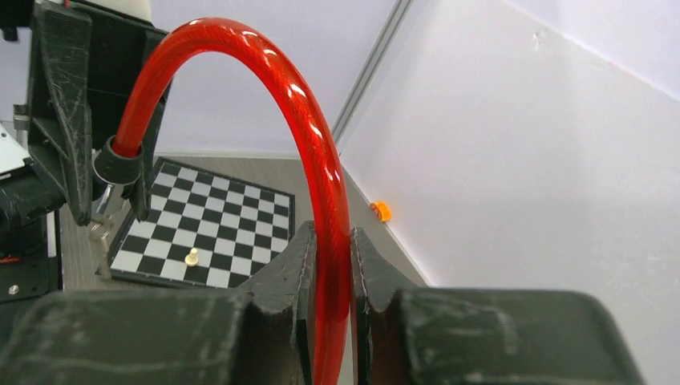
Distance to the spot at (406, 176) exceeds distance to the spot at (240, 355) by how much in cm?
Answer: 89.8 cm
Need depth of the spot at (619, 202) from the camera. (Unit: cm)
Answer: 58.8 cm
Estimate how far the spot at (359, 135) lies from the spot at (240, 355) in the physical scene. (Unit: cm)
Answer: 105.3 cm
